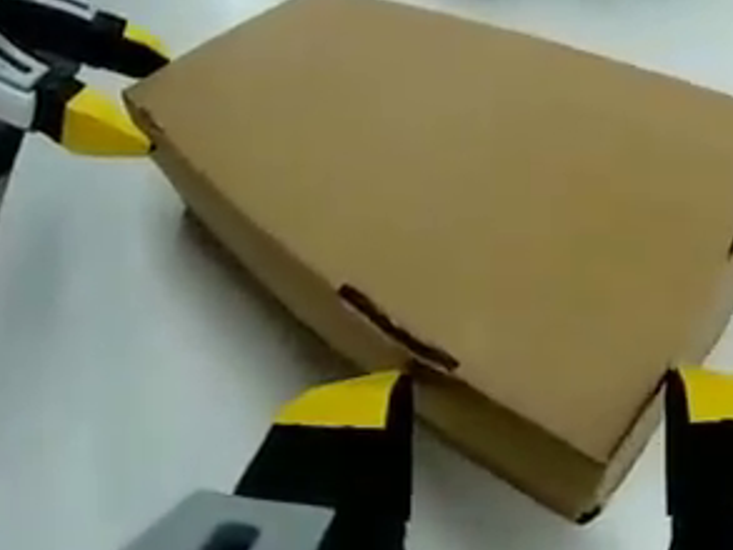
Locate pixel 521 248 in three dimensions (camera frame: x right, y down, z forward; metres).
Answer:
(0.040, -0.007, 0.133)

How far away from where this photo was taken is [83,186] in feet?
1.29

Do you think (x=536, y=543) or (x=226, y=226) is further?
(x=226, y=226)

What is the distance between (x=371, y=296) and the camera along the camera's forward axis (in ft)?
0.45

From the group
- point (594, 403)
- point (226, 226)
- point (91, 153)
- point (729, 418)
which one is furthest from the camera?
point (91, 153)

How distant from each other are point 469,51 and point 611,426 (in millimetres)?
171

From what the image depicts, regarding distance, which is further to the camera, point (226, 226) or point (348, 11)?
point (348, 11)

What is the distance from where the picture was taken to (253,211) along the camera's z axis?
17.1 cm

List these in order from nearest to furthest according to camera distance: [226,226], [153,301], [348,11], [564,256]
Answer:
1. [564,256]
2. [226,226]
3. [348,11]
4. [153,301]

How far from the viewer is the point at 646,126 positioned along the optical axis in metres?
0.15

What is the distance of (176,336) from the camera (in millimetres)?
271

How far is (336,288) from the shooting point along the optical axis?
14.2cm

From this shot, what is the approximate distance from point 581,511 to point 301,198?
0.12m

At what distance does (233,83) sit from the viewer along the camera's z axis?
0.24 m

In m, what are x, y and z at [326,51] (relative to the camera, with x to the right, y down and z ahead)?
(-0.023, -0.105, 0.239)

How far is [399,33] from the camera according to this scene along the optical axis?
23.7cm

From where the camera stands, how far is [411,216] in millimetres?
152

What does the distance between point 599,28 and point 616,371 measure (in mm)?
401

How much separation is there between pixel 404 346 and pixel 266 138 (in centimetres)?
10.9

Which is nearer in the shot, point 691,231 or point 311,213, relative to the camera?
point 691,231

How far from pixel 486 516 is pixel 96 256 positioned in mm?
285

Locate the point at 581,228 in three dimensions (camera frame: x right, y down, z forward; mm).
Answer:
(57, -11, 132)

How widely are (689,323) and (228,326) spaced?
217 mm
